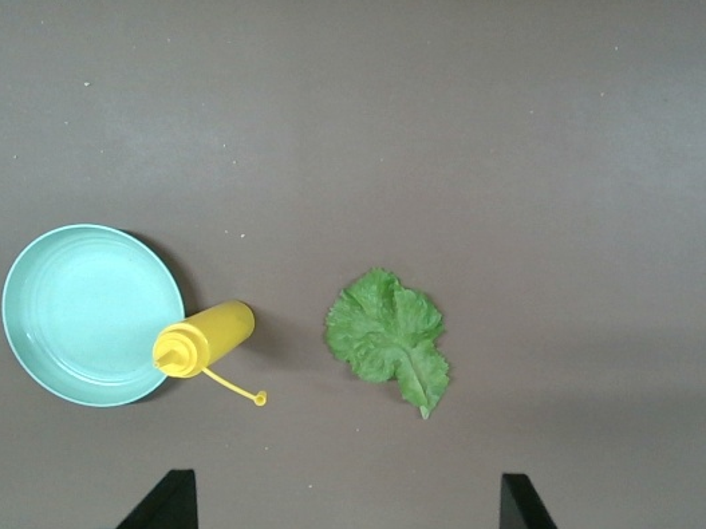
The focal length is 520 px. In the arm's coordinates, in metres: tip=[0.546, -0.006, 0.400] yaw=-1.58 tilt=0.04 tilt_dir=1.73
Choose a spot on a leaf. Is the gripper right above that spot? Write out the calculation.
Leaf: at (382, 324)
Going straight down, the gripper lands at: (388, 308)
Offset right in the picture ≈ -0.007 m
Offset up in the picture ≈ -0.018 m
Picture right, in the arm's axes = (cos(yaw), sin(yaw)) = (cos(-1.58), sin(-1.58)) = (-0.009, -1.000)
Picture up, in the arm's axes = (-sin(yaw), cos(yaw)) = (1.000, -0.009)
Move = offset right * picture right + offset up * picture up = -0.007 * (-0.009, -1.000) + (-0.018) * (1.000, -0.009) = (-0.018, 0.007) m
Goal = tip + move = (0.546, -0.006) + (-0.018, 0.007) = (0.528, 0.001) m
Length of the move = sqrt((-0.018)^2 + 0.007^2) = 0.019 m
Lined up (within 0.02 m)? 0.019 < 0.02, so yes
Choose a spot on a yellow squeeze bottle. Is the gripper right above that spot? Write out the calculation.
Yellow squeeze bottle: at (194, 342)
Going straight down, the gripper lands at: (388, 308)
Offset right in the picture ≈ -0.152 m
Offset up in the picture ≈ -0.006 m
Picture right, in the arm's axes = (cos(yaw), sin(yaw)) = (cos(-1.58), sin(-1.58)) = (-0.009, -1.000)
Picture up, in the arm's axes = (-sin(yaw), cos(yaw)) = (1.000, -0.009)
Move = offset right * picture right + offset up * picture up = -0.152 * (-0.009, -1.000) + (-0.006) * (1.000, -0.009) = (-0.005, 0.152) m
Goal = tip + move = (0.546, -0.006) + (-0.005, 0.152) = (0.541, 0.146) m
Length of the move = sqrt((-0.005)^2 + 0.152^2) = 0.152 m
Lined up (within 0.02 m)? 0.152 >= 0.02, so no
